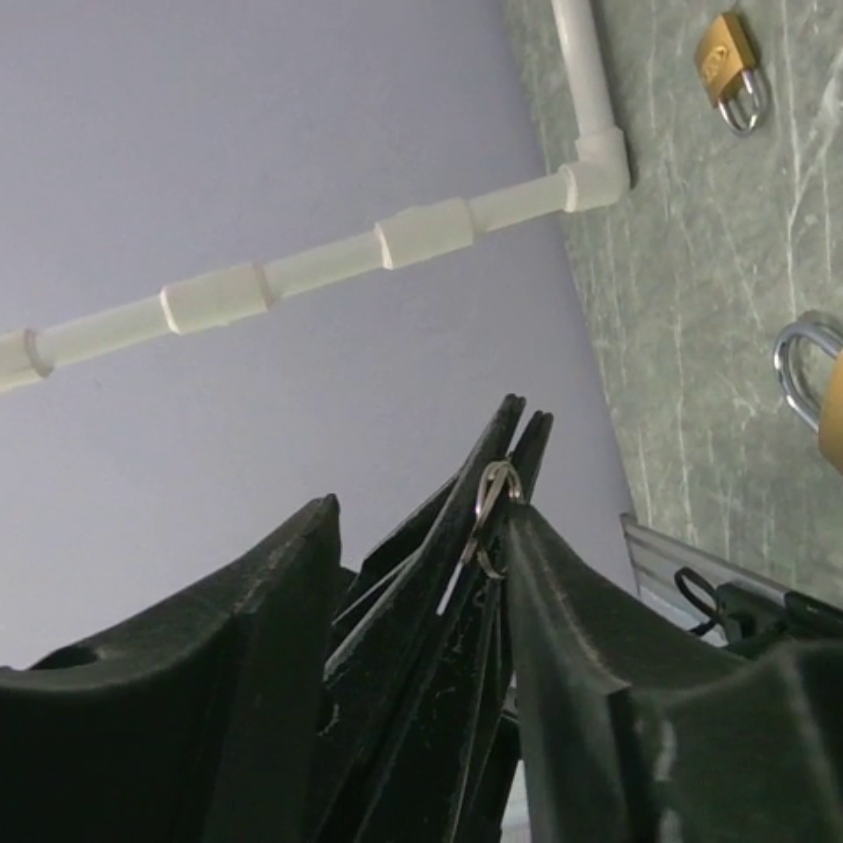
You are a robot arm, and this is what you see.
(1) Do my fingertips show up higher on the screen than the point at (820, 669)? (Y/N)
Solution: Y.
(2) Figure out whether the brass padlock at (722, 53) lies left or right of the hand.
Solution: I'd say right.
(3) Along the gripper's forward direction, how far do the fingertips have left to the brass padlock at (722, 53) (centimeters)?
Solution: Looks like 30.7 cm.
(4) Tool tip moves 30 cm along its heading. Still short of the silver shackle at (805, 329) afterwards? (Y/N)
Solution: N
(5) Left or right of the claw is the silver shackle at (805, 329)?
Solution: The answer is right.
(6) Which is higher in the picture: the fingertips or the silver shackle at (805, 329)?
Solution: The silver shackle at (805, 329) is higher in the picture.
